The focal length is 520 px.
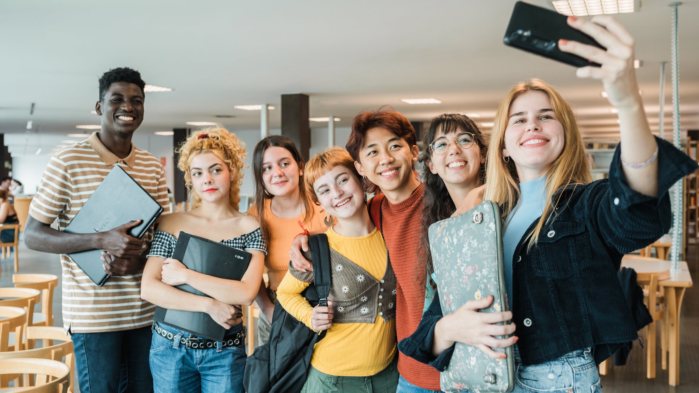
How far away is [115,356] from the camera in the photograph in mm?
2221

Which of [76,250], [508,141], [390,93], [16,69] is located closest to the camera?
[508,141]

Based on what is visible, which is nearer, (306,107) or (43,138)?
(306,107)

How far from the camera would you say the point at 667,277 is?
4.31 meters

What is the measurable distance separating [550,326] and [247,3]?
3923 mm

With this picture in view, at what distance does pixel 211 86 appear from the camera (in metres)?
8.42

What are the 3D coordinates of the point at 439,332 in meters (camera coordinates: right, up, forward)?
(0.20, -0.31, 1.18)

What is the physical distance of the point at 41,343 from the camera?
5090mm

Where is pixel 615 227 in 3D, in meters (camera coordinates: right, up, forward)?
(0.49, -0.06, 0.97)

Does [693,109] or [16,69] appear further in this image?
[693,109]

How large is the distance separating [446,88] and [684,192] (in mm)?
7617

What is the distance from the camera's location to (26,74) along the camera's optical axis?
7.23m

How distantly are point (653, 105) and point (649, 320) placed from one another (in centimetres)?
852

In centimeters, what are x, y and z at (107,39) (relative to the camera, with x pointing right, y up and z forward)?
(-248, 161, 538)

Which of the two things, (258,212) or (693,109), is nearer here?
(258,212)

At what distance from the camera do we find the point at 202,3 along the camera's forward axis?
4.28m

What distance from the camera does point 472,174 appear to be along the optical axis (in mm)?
1711

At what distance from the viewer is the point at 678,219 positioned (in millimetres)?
4766

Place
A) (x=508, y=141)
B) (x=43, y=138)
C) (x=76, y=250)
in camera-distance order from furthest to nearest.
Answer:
1. (x=43, y=138)
2. (x=76, y=250)
3. (x=508, y=141)

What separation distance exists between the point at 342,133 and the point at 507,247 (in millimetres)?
16470

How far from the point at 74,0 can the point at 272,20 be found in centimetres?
160

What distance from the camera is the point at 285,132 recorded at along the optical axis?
967cm

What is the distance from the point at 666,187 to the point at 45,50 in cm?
654
